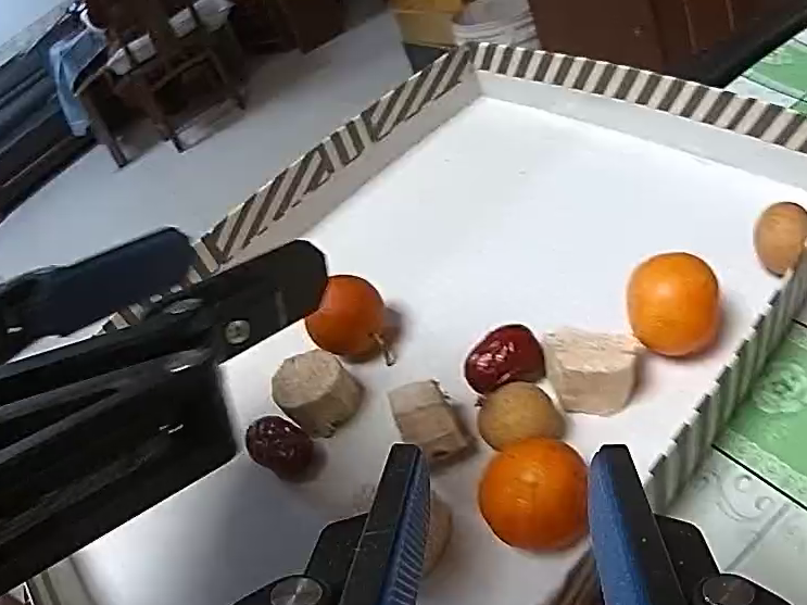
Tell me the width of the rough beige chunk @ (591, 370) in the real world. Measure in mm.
Around 29mm

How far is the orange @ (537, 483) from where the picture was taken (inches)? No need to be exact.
Around 7in

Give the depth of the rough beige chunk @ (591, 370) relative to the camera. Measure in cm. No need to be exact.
Around 21cm

